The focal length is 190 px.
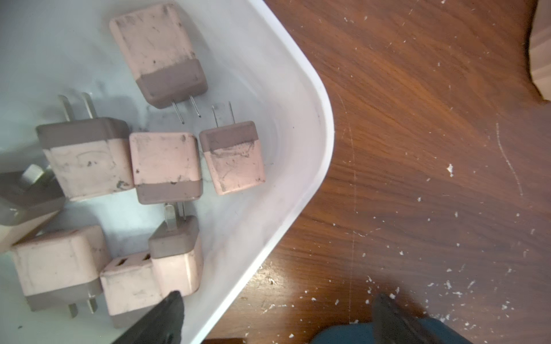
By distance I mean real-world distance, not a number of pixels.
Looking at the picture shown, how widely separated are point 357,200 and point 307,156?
106 millimetres

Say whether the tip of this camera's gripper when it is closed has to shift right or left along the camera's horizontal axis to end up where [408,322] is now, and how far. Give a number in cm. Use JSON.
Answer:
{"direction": "right", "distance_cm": 4.9}

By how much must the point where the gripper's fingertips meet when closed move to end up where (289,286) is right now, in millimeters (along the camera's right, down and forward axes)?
(14, 55, 112)

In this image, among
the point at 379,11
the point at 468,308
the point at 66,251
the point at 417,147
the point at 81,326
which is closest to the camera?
the point at 66,251

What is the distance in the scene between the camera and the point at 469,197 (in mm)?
255

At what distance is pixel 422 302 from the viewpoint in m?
0.268

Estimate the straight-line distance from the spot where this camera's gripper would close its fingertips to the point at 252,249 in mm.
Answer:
39

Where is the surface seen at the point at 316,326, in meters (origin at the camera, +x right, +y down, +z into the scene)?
(0.048, 0.160, 0.226)

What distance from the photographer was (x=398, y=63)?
0.194 meters

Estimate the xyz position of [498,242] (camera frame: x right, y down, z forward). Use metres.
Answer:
(0.336, 0.086, 0.289)

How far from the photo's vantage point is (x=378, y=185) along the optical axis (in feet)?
0.705

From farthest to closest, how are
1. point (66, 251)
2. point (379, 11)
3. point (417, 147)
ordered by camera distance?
1. point (417, 147)
2. point (379, 11)
3. point (66, 251)

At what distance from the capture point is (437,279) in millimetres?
269

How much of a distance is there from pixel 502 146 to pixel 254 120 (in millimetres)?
331

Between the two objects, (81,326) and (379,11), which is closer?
(81,326)

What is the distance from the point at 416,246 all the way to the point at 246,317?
222 mm

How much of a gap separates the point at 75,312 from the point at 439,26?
408 millimetres

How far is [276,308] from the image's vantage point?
0.681 ft

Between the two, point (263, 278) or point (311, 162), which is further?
point (263, 278)

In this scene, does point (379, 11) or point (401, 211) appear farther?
point (401, 211)

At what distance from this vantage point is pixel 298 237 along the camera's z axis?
20.0 cm

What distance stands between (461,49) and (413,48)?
65 mm

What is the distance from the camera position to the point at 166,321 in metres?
0.078

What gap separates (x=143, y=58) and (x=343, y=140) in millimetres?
170

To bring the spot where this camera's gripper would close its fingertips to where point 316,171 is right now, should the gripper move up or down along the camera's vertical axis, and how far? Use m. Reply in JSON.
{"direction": "up", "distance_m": 0.056}

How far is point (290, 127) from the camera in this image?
157 millimetres

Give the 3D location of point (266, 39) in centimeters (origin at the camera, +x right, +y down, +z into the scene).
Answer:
(-0.5, -7.7, 11.2)
